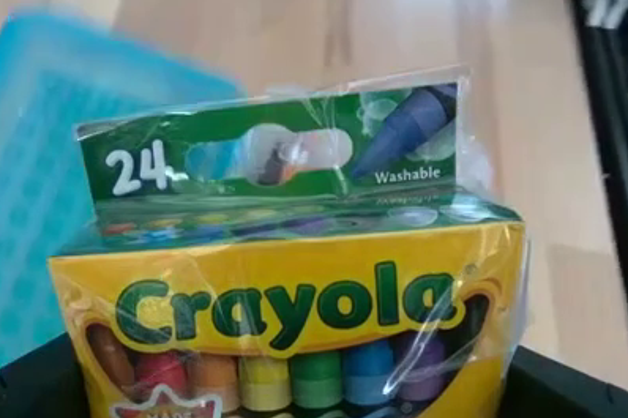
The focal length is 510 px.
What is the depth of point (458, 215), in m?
0.073
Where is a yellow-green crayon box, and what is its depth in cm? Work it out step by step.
Location: (289, 289)
Edges: (76, 345), (523, 300)
Apparent size = √((523 − 76)² + (345 − 300)²) = 449 px
Actual size ≈ 6.6 cm
Depth = focal length × actual size / apparent size = 510 × 6.6 / 449 = 7.5 cm
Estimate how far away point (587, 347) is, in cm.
27.0
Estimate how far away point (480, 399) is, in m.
0.076
